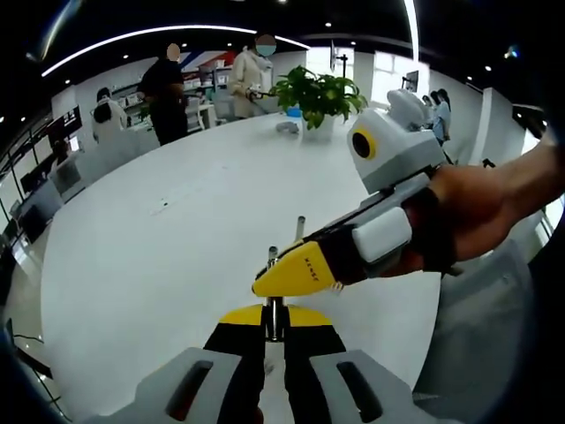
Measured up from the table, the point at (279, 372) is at 0.0 cm.
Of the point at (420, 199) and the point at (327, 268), the point at (420, 199) is higher.
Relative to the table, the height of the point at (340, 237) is 16.0 cm.
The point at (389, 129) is 21.2 cm above the table.
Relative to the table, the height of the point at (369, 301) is 0.0 cm.
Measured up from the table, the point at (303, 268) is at 14.4 cm.
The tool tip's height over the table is 11.0 cm.
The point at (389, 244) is 16.4 cm above the table.
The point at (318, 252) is 15.3 cm above the table.
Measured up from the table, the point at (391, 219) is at 17.4 cm.
